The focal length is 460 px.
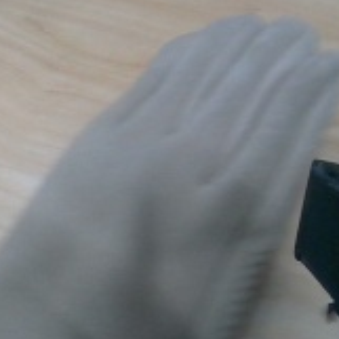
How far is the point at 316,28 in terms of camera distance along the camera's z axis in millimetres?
262

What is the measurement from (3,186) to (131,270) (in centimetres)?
7.4

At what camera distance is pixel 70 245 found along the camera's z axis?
0.168m

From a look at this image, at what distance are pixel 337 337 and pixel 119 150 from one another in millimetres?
104

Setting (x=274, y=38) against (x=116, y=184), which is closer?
(x=116, y=184)

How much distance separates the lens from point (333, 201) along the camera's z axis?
93 mm

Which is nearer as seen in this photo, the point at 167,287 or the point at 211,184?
the point at 167,287

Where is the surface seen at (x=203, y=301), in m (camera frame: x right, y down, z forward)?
(0.011, 0.044, 0.158)

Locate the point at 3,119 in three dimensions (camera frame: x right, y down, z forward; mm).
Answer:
(-84, -26, 221)

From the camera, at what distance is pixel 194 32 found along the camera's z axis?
0.848 feet

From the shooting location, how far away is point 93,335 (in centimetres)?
14.5

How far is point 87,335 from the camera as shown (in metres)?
0.145

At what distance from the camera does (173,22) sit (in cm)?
26.7

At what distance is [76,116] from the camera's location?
222 mm

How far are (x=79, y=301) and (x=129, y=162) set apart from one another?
61 mm

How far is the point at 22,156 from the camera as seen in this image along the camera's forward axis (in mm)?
206

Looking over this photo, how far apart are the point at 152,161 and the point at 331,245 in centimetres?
10.3

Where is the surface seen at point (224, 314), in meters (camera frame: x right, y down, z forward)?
(0.017, 0.048, 0.158)

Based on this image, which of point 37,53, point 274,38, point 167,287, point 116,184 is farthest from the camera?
point 37,53

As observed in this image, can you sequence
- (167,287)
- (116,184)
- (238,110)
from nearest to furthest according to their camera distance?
(167,287), (116,184), (238,110)

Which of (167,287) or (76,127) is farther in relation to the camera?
(76,127)

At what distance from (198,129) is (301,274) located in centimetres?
6.9

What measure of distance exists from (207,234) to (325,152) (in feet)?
0.230
